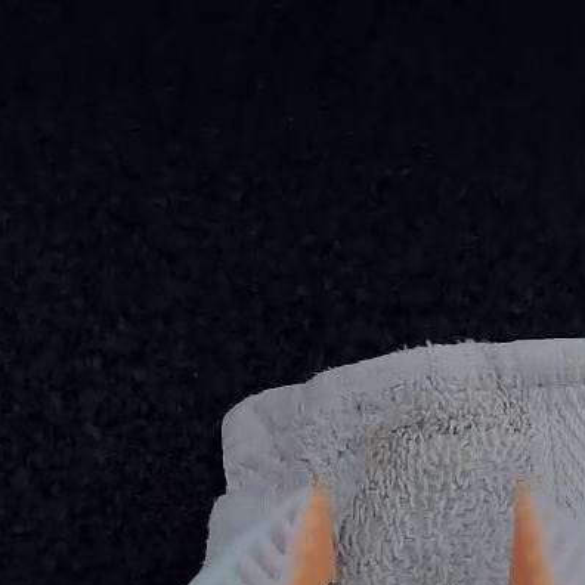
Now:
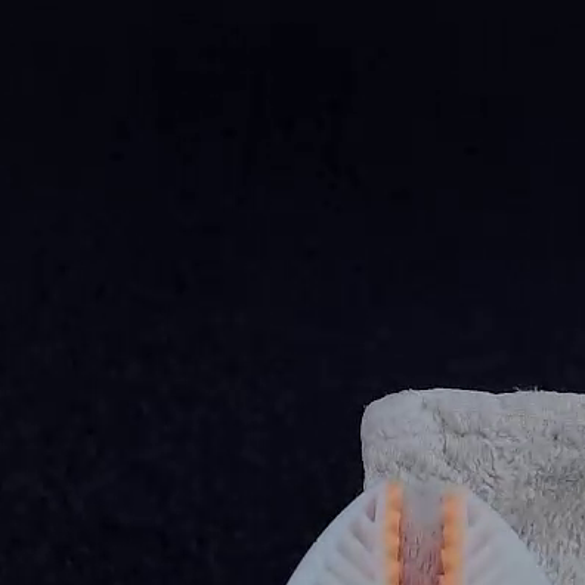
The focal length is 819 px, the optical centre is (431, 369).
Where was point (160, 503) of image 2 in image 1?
[1, 334]
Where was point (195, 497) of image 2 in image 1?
[62, 319]
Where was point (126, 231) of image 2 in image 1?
out of view
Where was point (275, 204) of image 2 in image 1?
out of view
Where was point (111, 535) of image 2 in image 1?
out of view
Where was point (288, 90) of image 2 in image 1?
out of view
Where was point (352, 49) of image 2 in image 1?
out of view
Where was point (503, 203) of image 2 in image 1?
out of view
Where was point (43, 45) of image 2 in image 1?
out of view
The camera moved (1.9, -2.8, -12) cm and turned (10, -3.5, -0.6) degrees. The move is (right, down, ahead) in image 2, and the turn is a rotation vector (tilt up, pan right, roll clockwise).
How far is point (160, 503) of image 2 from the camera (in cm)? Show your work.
Same point in image 1: (1, 334)
Lens distortion: too large to triangulate
Depth by eye ~ 25.1 cm
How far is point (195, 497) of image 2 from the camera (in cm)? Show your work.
Same point in image 1: (62, 319)
Lens distortion: too large to triangulate
Depth by eye ~ 25.6 cm
